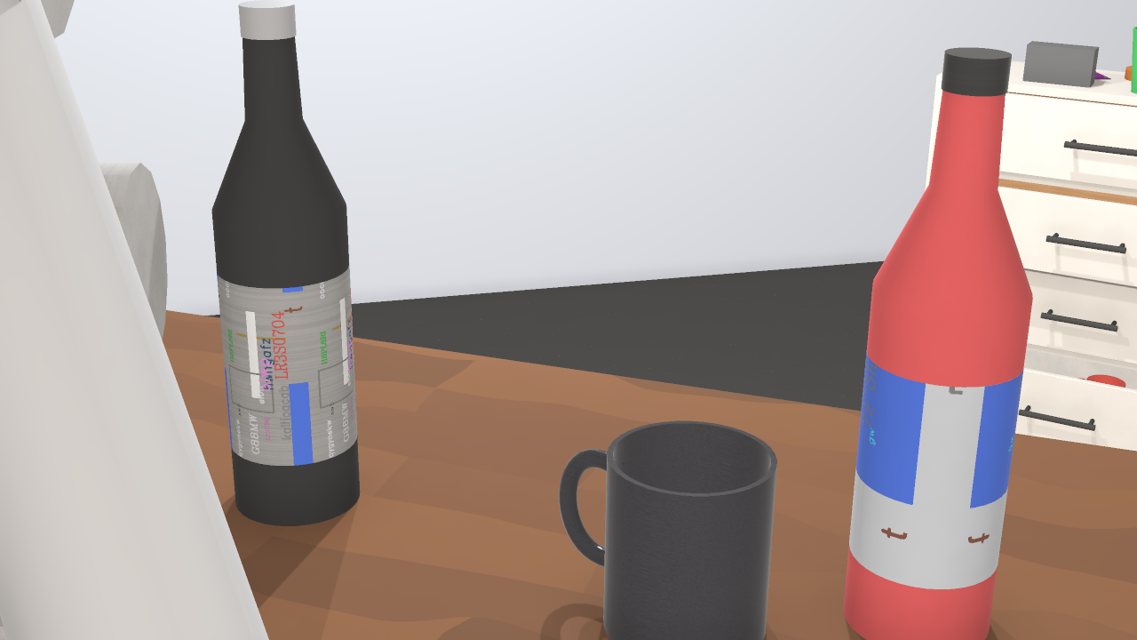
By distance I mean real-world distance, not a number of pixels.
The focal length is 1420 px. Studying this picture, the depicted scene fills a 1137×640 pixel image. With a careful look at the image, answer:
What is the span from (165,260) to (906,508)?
395 mm

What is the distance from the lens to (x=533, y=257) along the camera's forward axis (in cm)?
384.8

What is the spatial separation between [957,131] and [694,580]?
248 mm

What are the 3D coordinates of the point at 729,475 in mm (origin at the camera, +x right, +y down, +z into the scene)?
(86, 83, 759)

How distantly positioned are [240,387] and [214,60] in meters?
2.792

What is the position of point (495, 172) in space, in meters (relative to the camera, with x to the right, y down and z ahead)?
(-0.192, -0.388, 3.736)

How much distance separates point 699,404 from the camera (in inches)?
40.13

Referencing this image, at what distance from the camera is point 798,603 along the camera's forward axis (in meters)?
0.774

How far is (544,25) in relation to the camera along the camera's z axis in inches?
143.14

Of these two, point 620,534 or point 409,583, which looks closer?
point 620,534

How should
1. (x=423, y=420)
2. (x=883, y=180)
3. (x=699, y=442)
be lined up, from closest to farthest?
1. (x=699, y=442)
2. (x=423, y=420)
3. (x=883, y=180)

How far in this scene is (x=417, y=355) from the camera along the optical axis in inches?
43.39

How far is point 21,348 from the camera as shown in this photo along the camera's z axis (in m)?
0.454

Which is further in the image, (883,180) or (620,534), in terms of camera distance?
(883,180)

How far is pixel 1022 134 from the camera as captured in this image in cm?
252.2

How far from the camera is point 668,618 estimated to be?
70.6 centimetres

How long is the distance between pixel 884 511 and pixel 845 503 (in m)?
0.171
